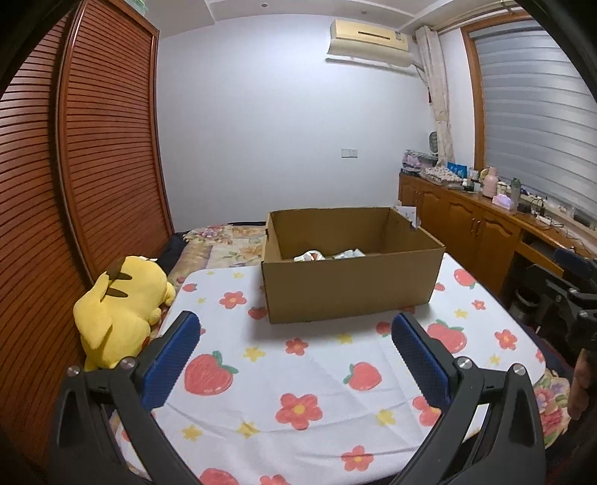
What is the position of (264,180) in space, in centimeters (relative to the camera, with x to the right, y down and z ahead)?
(-30.7, -63.4, 209.8)

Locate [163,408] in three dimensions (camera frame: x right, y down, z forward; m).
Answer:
(-0.175, 0.212, 0.208)

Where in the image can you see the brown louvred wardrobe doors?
(108, 149)

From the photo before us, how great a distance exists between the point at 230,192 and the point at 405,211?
172.0 cm

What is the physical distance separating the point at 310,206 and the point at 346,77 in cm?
138.3

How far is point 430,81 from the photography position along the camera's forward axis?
4.926 feet

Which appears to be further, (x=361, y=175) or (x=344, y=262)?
(x=361, y=175)

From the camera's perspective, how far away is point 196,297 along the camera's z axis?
43.3 cm

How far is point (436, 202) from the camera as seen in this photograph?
167.5 cm

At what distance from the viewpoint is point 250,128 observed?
1.87 metres

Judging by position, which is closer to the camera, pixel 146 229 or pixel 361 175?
pixel 146 229

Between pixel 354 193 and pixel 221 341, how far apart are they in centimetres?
218.3

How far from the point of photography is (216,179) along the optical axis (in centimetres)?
202.8

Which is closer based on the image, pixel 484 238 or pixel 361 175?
pixel 484 238

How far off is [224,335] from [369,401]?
0.795 feet

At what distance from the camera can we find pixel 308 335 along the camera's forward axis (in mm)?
343

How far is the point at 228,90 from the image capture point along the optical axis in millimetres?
1667

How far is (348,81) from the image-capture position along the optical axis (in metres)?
1.75
